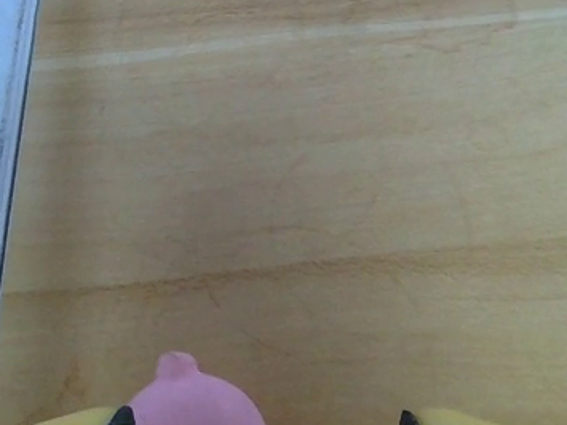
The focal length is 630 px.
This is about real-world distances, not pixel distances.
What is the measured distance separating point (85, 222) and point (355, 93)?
78mm

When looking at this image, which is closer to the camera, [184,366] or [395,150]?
[184,366]

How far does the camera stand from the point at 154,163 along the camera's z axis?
16.0 cm

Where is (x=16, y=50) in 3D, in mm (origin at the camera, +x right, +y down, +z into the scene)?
(-65, -39, 149)

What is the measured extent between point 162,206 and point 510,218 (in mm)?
84

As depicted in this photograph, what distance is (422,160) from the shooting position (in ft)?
0.523

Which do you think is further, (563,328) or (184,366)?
(563,328)

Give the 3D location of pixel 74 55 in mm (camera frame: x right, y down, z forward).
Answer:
(-60, -45, 177)

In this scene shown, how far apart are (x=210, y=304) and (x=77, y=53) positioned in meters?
0.086

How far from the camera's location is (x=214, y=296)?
14.4 centimetres

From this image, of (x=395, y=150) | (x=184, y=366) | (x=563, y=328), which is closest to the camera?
(x=184, y=366)

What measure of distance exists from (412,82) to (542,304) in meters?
0.067

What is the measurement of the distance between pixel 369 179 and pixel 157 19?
0.080 m

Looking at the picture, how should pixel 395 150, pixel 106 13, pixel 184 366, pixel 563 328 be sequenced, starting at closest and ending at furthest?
pixel 184 366, pixel 563 328, pixel 395 150, pixel 106 13

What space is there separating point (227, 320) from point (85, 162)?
0.057 meters

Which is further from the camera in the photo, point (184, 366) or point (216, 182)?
point (216, 182)

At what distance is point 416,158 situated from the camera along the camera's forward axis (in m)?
0.160

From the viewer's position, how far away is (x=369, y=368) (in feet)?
0.446

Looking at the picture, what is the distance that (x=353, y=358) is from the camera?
0.137m

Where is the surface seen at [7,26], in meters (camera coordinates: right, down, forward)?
(-0.068, -0.046, 0.151)

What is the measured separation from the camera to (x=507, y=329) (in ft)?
0.457

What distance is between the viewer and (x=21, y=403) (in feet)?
0.436

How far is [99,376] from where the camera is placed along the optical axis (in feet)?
0.446
